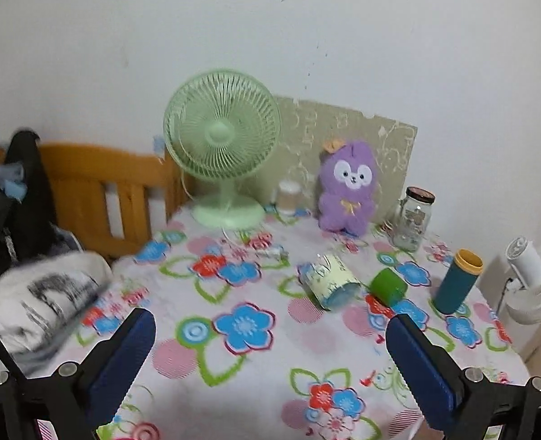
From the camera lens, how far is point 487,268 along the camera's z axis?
2.470ft

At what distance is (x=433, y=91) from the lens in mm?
572

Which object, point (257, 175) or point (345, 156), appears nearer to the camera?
point (345, 156)

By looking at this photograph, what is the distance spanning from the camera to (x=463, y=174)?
2.124 ft

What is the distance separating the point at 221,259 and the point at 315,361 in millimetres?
253

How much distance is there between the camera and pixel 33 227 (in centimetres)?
63.6

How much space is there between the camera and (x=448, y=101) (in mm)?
575

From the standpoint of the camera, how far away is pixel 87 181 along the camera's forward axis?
2.371ft

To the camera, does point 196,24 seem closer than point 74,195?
Yes

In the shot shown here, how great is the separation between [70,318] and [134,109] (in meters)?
0.552

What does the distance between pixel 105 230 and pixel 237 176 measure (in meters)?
0.555

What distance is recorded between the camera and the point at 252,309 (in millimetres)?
386

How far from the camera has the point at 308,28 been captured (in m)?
0.547

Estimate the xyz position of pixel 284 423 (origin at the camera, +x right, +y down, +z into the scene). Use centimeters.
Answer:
(1.5, 20.8, 23.0)

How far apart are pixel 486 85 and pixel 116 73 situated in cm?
103.8

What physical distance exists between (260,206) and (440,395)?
24.83 inches

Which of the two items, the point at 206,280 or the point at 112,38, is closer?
the point at 206,280

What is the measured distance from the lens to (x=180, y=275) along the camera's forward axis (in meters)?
0.433

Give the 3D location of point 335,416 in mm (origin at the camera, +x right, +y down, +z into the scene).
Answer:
(71, 211, 239)

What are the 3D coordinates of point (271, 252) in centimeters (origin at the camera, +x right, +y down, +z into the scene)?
(0.2, 6.0, 50.9)

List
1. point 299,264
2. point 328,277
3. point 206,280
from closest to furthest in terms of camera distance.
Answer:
point 328,277 < point 206,280 < point 299,264

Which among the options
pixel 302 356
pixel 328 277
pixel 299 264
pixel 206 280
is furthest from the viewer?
pixel 299 264

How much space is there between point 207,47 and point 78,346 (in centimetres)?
67.5
